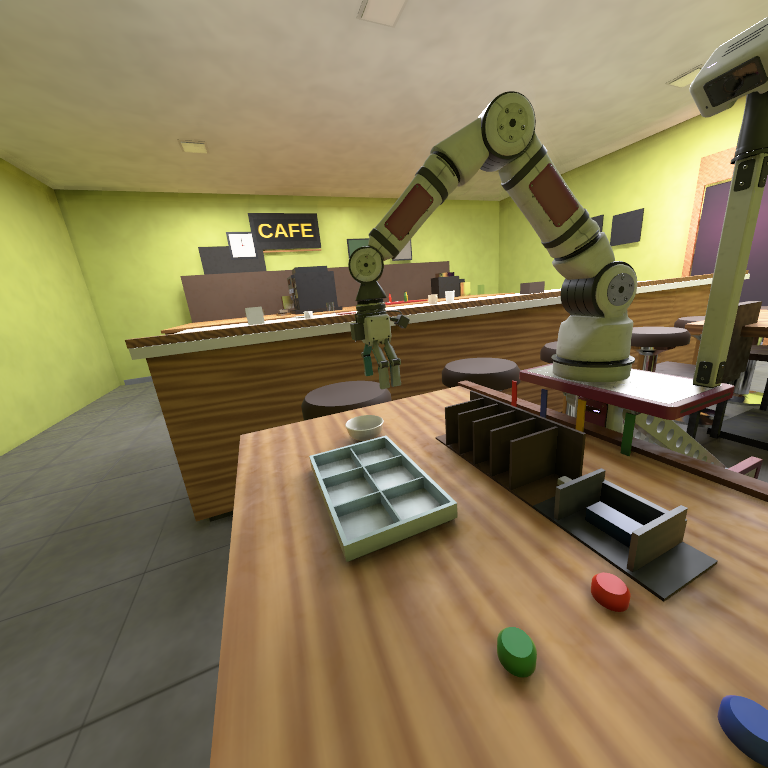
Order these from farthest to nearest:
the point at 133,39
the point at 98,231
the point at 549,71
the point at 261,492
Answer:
the point at 98,231
the point at 549,71
the point at 133,39
the point at 261,492

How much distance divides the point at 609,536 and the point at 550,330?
7.495 feet

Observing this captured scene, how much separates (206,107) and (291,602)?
458.2cm

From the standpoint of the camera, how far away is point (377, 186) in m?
6.001

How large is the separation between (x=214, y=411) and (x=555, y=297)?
7.856 ft

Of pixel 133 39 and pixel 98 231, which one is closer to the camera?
pixel 133 39

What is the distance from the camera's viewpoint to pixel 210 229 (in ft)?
18.620

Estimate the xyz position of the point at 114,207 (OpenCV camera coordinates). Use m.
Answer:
(-4.471, -2.928, 5.110)

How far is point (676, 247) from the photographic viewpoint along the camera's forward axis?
15.867ft

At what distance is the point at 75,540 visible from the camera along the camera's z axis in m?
1.722

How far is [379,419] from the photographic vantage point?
824 millimetres

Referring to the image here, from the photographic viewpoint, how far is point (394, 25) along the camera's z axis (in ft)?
7.999

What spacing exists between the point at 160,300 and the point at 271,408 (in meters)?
5.477

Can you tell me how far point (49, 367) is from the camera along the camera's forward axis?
3.903 meters

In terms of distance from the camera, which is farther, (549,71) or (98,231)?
(98,231)

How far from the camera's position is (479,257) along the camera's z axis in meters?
7.994

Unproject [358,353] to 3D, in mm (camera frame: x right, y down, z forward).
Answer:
(-152, -182, 1837)

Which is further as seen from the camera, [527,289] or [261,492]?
[527,289]

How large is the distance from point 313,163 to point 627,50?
3.868 metres

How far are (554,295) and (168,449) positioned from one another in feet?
11.448

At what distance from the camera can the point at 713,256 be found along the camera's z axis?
444.7 cm

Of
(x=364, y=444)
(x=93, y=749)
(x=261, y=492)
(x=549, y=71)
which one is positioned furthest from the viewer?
(x=549, y=71)

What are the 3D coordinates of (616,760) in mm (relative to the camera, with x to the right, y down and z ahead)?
(178, 289, 236)
